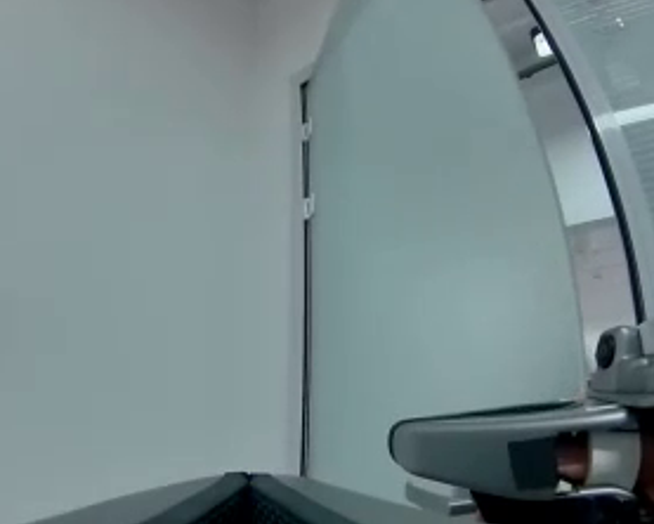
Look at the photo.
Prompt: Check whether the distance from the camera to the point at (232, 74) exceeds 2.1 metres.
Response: no

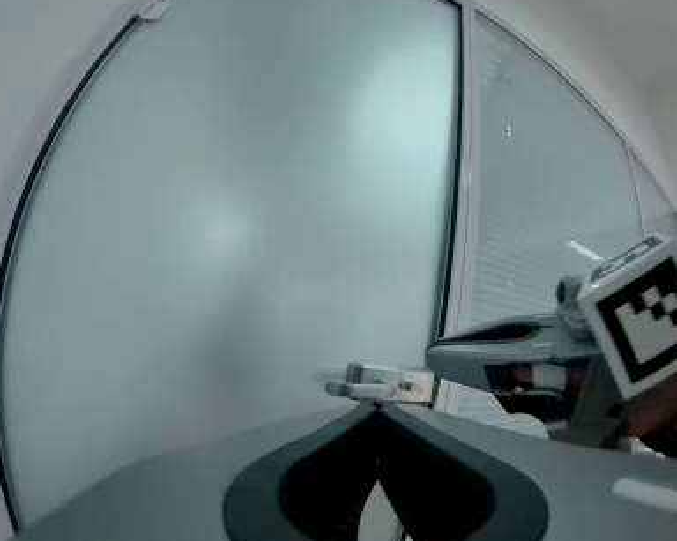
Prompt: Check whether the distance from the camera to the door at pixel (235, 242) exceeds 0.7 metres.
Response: no

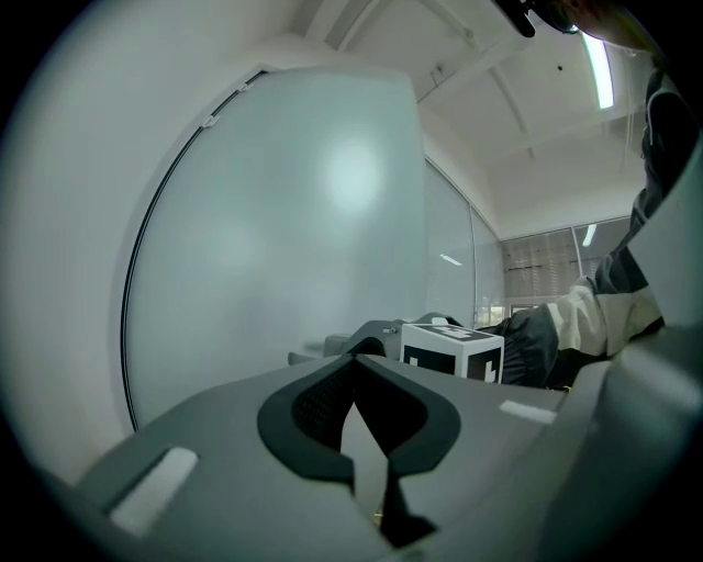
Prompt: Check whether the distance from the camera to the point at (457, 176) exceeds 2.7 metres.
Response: no

